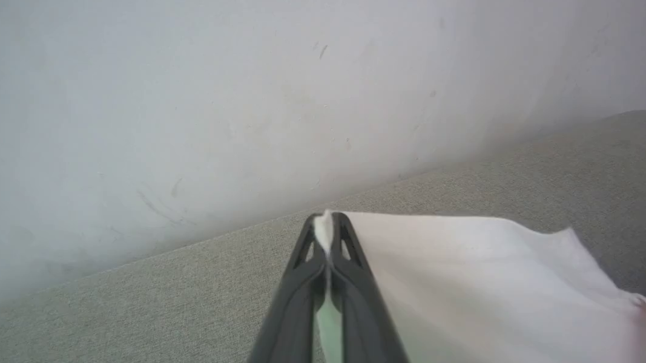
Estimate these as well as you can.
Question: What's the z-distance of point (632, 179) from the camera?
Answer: Roughly 0.314 meters

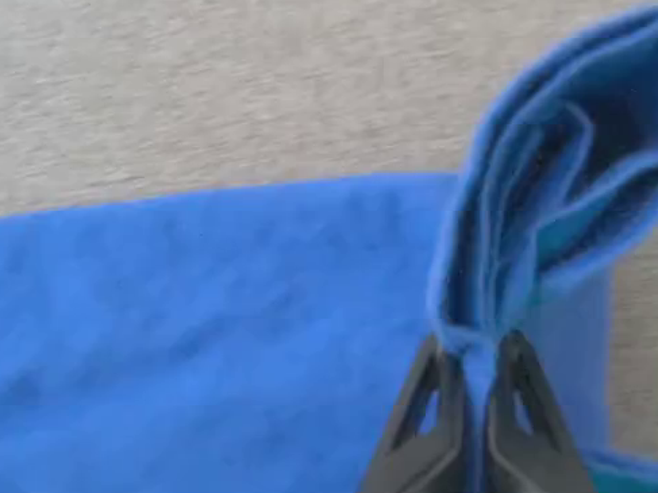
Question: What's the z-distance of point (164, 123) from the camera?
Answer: Roughly 0.206 meters

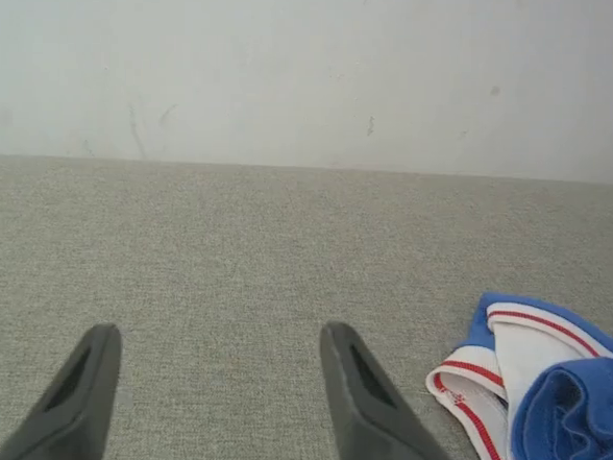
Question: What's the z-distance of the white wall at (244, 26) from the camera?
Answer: Roughly 0.531 meters

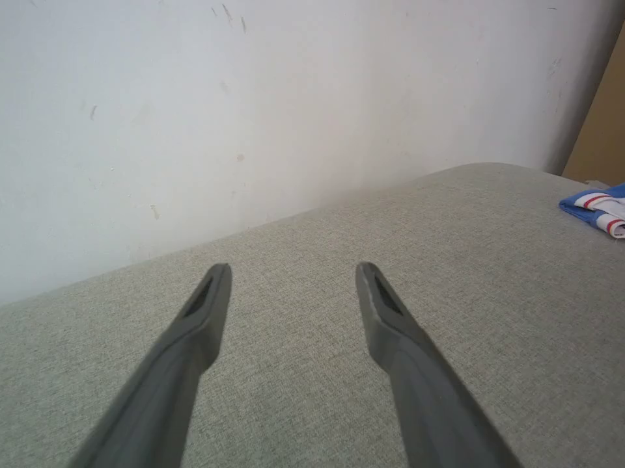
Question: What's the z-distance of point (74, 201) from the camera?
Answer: Roughly 0.357 meters

